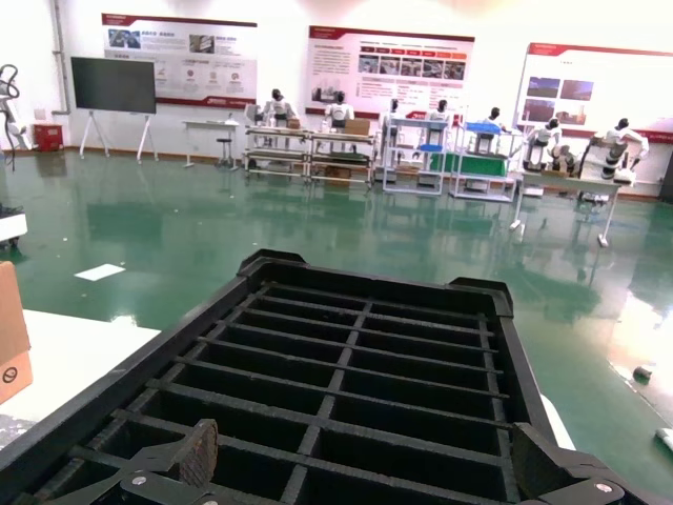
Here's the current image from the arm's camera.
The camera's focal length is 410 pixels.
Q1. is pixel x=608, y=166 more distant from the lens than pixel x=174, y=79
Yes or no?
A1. no

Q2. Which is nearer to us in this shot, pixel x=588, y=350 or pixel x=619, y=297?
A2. pixel x=588, y=350

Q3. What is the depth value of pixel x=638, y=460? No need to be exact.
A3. 1.5 m

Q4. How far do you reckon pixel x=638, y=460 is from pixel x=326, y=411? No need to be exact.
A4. 1.8 m

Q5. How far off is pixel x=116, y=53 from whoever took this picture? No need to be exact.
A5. 6.2 m

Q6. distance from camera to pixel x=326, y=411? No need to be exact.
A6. 0.3 m

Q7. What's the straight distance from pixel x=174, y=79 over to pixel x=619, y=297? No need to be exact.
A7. 6.4 m

